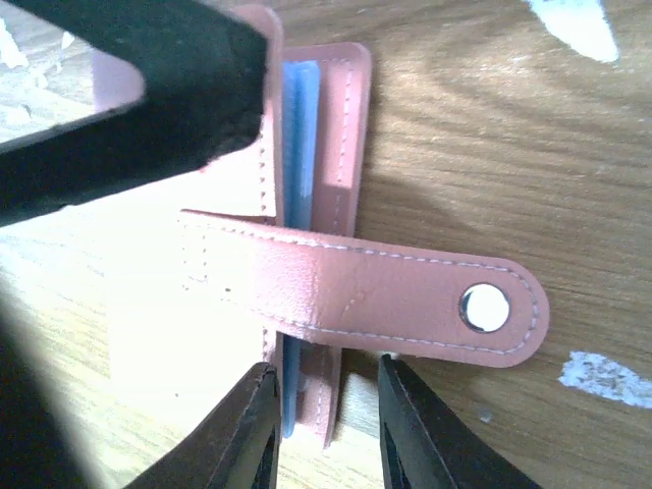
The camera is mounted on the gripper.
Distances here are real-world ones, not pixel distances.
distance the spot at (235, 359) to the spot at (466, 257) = 6 cm
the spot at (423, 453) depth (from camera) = 6 cm
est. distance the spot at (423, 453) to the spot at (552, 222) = 5 cm
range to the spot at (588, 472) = 8 cm
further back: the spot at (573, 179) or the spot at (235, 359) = the spot at (235, 359)
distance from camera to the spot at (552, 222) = 8 cm
